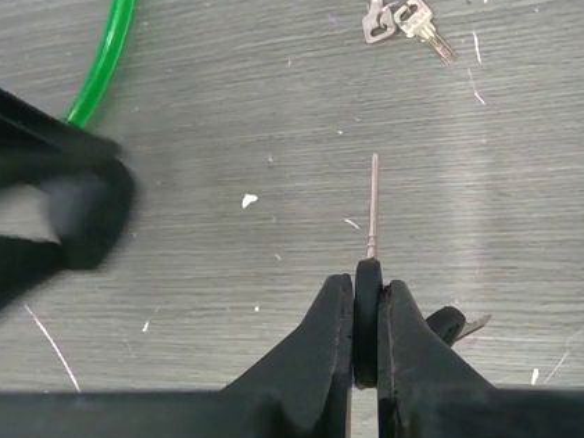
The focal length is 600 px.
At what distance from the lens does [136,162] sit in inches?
15.33

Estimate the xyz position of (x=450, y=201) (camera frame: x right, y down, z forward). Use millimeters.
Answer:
(83, -9, 306)

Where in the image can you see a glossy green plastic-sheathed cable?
[113,32]

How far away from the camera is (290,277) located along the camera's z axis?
0.34 m

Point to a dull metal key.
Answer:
[373, 205]

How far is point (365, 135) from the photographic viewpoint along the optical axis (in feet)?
1.07

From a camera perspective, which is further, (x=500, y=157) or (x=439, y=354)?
(x=500, y=157)

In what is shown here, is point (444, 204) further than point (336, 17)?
No

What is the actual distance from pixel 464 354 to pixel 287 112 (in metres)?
0.17

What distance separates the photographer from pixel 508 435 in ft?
0.10

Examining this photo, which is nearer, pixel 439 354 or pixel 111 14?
pixel 439 354

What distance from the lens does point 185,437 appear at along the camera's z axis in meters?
0.03

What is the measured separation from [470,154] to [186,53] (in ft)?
0.60

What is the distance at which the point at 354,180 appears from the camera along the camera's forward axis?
1.078ft

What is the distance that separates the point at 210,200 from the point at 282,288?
6.9 centimetres

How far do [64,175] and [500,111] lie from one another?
20.5cm

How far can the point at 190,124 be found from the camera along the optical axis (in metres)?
0.37

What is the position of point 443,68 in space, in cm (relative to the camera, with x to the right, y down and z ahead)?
(7.9, -7.9, 30.7)

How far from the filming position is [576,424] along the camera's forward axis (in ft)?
0.10
